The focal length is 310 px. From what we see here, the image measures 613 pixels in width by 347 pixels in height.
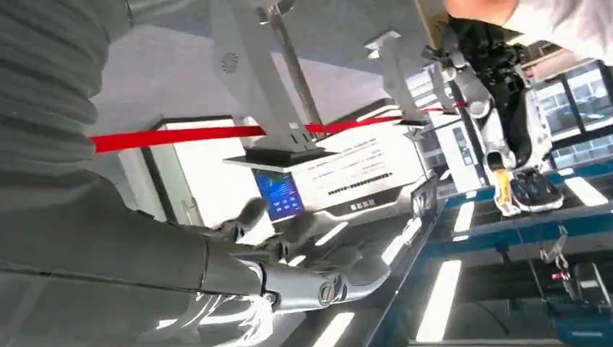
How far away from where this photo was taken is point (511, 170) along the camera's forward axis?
5.191 ft

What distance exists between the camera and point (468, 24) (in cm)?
163.8
